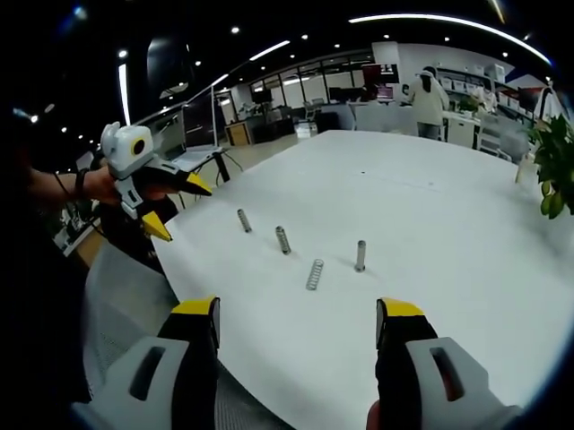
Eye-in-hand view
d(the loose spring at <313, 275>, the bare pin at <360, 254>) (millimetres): 83
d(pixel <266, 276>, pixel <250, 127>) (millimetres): 5209
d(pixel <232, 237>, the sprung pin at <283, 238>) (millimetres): 155
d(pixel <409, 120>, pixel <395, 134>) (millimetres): 325
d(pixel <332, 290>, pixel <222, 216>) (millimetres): 376
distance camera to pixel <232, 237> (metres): 0.420
